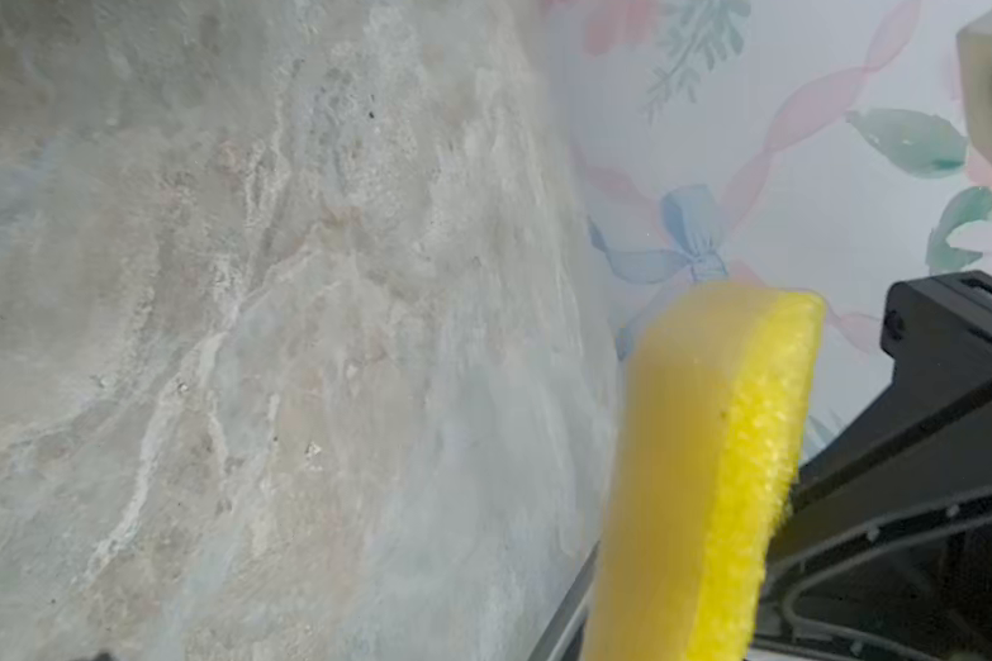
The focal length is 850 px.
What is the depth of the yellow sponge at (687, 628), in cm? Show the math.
True span ~ 2.1 cm
Edge pixels: (591, 611), (749, 639)
Span in pixels = sqrt((749 - 591)**2 + (639 - 611)**2) = 160 px
Depth = focal length * true span / span in pixels = 850 * 2.1 / 160 = 11.2 cm
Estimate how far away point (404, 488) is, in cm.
42.5
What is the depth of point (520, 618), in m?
0.503
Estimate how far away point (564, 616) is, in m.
0.548
